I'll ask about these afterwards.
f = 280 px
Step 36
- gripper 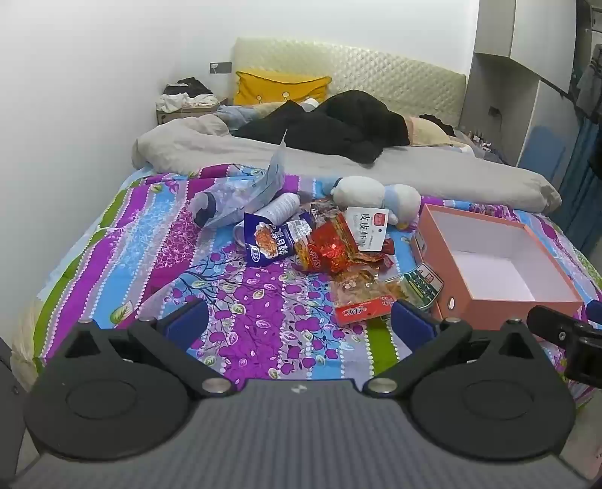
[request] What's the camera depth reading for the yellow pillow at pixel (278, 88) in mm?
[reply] 1725 millimetres
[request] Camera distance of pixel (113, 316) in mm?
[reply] 390 millimetres
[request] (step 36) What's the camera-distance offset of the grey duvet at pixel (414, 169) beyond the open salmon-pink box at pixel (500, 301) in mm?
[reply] 595 millimetres
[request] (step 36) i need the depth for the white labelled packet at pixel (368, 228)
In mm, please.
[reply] 631 millimetres
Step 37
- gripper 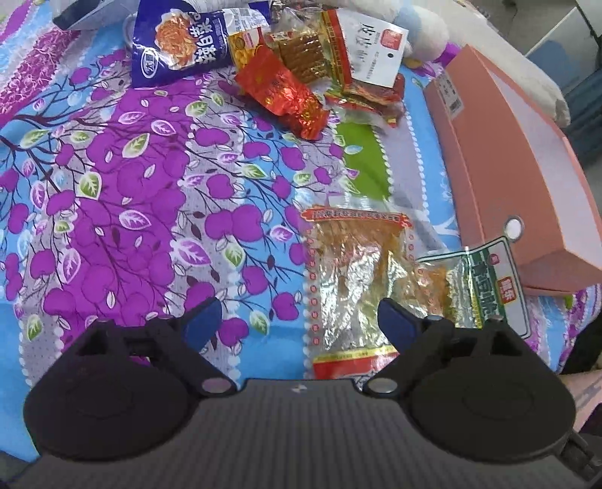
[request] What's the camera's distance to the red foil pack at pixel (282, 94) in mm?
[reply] 241 millimetres
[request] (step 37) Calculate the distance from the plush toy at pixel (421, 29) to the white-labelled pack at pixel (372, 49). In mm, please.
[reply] 120 millimetres
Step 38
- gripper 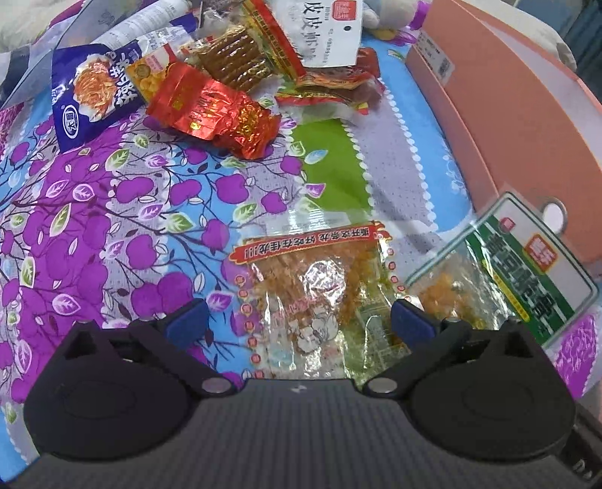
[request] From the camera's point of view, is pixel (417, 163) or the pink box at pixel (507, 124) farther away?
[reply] pixel (417, 163)
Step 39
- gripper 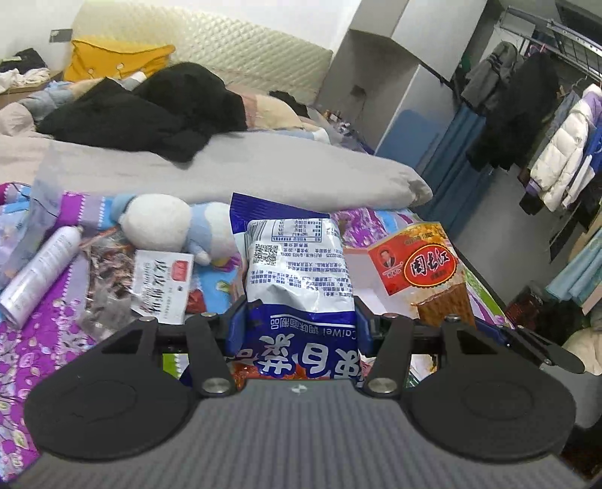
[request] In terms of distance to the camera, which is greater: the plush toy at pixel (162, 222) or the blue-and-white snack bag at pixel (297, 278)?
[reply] the plush toy
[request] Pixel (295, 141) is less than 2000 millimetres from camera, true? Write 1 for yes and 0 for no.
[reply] 1
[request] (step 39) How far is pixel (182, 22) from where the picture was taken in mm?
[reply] 1220 millimetres
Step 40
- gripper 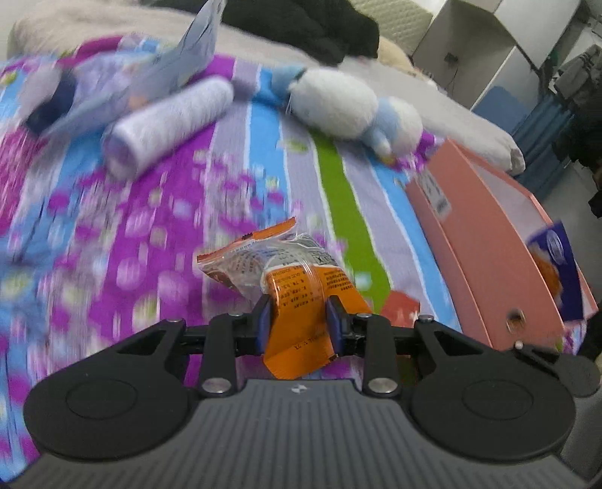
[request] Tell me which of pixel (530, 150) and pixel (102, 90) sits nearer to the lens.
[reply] pixel (102, 90)
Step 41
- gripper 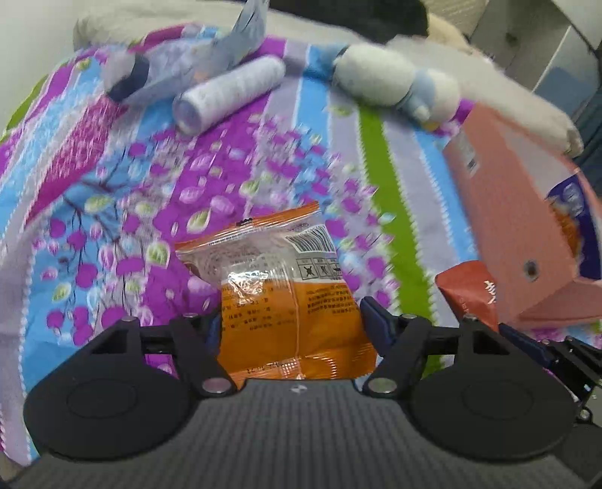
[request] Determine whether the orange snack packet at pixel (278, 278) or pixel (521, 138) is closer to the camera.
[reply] the orange snack packet at pixel (278, 278)
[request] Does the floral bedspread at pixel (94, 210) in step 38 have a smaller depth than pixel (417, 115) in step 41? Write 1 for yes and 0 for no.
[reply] 1
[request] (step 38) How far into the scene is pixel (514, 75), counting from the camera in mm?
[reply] 136 millimetres
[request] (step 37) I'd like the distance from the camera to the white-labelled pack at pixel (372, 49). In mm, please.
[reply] 295 millimetres
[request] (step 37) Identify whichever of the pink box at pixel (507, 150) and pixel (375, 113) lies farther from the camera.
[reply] pixel (375, 113)
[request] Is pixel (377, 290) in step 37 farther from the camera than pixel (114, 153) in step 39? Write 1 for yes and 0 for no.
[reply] 0
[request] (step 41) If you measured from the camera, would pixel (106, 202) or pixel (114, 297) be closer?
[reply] pixel (114, 297)
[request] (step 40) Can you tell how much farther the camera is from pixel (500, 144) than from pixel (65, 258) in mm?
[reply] 716 millimetres
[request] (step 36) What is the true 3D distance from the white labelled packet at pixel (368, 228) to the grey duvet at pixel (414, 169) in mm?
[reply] 460 millimetres
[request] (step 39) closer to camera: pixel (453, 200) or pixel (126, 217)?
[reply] pixel (126, 217)
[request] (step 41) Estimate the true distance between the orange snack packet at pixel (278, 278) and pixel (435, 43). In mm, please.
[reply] 1045 millimetres
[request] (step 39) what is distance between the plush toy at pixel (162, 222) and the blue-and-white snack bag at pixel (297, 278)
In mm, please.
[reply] 373 millimetres
